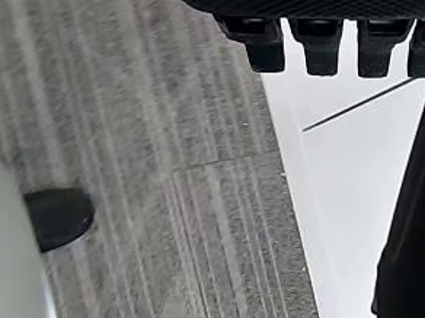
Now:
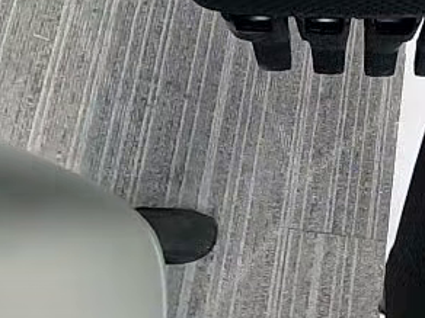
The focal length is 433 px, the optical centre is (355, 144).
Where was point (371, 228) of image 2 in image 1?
[260, 142]
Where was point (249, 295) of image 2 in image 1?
[155, 248]
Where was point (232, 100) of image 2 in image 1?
[47, 57]
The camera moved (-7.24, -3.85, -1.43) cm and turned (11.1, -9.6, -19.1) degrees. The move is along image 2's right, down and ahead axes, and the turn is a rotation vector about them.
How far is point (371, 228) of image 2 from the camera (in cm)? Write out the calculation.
Same point in image 1: (260, 142)
Lens distortion: small
With the camera's turn undone = (260, 142) rotated by (-11.1, 9.6, 19.1) degrees = (324, 206)
Disparity in x = 324 - 371 = -47 px
Pixels from centre = 324 - 355 = -31 px
Depth = (focal length * move right - pixels from centre * move ahead) / disparity = (433 * (-7.24) - (-31) * (-1.43)) / (-47) = (-3134.92 - 44.33) / (-47) = -3179.25 / (-47) = 67.6 cm
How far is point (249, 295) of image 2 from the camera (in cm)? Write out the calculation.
Same point in image 1: (155, 248)
Lens distortion: small
With the camera's turn undone = (155, 248) rotated by (-11.1, 9.6, 19.1) degrees = (193, 270)
Disparity in x = 193 - 249 = -56 px
Pixels from centre = 193 - 355 = -162 px
Depth = (focal length * move right - pixels from centre * move ahead) / disparity = (433 * (-7.24) - (-162) * (-1.43)) / (-56) = (-3134.92 - 231.66) / (-56) = -3366.58 / (-56) = 60.1 cm
